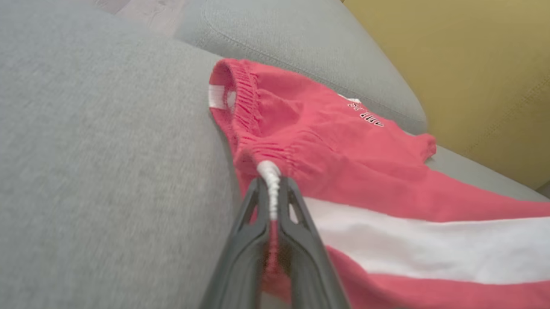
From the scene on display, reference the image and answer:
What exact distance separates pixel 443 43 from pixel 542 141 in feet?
1.08

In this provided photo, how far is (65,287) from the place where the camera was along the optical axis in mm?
113

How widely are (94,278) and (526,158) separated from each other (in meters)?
0.80

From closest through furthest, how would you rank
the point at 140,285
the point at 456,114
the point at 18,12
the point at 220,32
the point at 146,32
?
the point at 140,285, the point at 18,12, the point at 146,32, the point at 220,32, the point at 456,114

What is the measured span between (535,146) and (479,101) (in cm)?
14.8

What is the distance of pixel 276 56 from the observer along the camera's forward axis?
511mm

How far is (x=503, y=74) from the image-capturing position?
1.920 feet

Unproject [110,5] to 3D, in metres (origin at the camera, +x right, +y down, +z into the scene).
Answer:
(-0.613, -0.559, 1.083)

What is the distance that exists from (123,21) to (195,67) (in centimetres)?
10.1

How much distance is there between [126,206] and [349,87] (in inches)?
19.50

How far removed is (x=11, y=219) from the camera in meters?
0.12

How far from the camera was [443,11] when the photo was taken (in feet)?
2.63

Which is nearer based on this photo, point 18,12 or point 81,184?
point 81,184

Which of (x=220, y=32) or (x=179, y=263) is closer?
(x=179, y=263)

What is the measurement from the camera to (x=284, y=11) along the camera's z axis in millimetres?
623

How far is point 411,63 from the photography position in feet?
2.78

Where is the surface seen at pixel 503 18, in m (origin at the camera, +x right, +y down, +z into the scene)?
(0.493, -0.295, 0.628)

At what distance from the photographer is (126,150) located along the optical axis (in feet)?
0.56

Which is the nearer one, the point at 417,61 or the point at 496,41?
the point at 496,41

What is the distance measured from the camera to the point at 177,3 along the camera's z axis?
4.524 ft

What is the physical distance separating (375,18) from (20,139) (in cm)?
120.9

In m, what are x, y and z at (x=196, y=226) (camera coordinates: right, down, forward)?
(-0.042, 0.039, 0.155)

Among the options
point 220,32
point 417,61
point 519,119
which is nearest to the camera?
point 220,32
